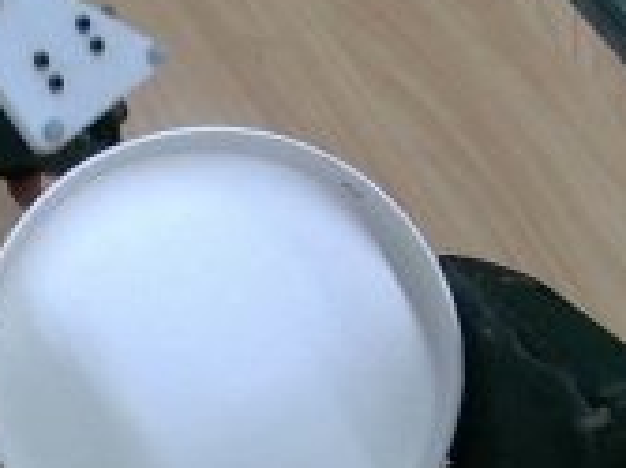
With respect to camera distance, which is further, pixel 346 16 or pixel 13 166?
pixel 346 16

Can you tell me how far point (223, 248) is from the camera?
9.2 cm

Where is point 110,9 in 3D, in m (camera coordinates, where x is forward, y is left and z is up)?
(0.485, 0.122, 0.136)

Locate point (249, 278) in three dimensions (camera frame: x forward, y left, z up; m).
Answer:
(0.092, 0.007, -0.005)

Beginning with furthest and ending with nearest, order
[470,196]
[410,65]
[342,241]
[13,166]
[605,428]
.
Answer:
1. [410,65]
2. [470,196]
3. [13,166]
4. [342,241]
5. [605,428]

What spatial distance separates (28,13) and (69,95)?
0.077ft

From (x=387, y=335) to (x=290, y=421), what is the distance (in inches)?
0.58

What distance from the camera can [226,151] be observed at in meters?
0.095

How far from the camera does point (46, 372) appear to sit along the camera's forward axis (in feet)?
0.273

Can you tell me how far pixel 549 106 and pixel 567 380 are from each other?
447 mm

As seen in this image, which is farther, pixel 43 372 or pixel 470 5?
pixel 470 5

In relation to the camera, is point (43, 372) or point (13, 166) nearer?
point (43, 372)

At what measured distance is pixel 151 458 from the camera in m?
0.083

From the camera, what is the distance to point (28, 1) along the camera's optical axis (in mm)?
204

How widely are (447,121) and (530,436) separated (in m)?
0.414

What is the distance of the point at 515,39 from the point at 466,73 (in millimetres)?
42

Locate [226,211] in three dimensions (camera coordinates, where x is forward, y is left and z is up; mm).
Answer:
(94, 10, 3)

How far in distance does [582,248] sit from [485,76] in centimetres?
11.5

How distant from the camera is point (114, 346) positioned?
8.6 centimetres

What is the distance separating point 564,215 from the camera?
1.548 ft

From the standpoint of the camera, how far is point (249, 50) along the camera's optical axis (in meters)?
0.484

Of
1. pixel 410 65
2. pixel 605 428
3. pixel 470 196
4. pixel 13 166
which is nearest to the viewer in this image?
pixel 605 428

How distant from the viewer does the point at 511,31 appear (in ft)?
1.718
